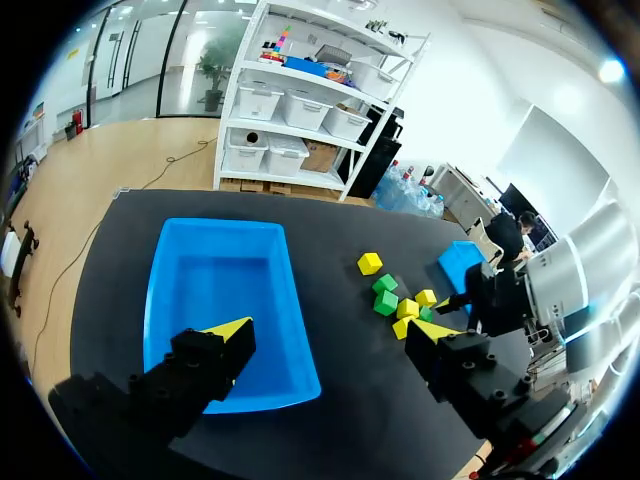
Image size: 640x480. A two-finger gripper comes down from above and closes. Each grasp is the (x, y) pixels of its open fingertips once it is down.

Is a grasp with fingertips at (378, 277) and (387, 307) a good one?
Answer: No

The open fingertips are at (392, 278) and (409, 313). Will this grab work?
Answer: No

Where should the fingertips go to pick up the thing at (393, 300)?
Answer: [[374, 277], [389, 319]]

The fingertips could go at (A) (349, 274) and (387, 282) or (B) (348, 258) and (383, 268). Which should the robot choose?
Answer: B

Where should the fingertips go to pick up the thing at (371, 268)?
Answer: [[348, 263], [385, 272]]

